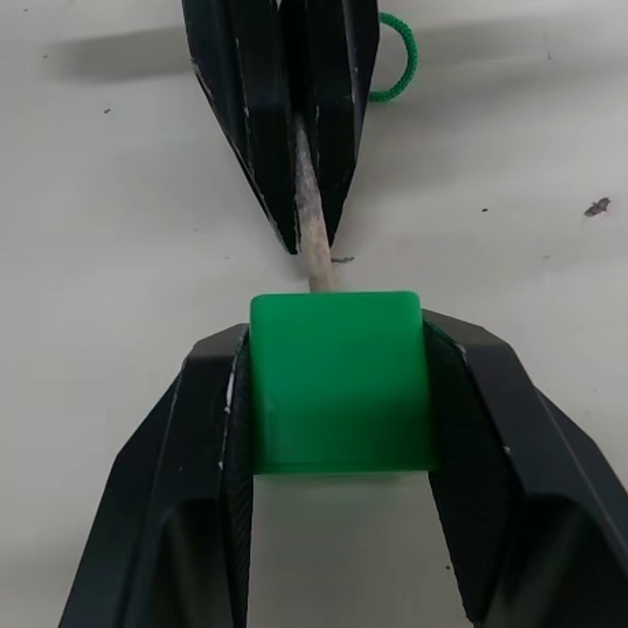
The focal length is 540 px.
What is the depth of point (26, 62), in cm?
14.6
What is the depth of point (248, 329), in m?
0.09
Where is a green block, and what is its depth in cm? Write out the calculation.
Location: (338, 379)
Opposite edges: (338, 293), (345, 473)
Size in pixels = sqrt((345 - 338)**2 + (473 - 293)**2) = 180 px
Physical size ~ 2.7 cm
Depth = focal length * physical size / size in pixels = 540 * 2.7 / 180 = 8.1 cm
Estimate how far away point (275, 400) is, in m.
0.08
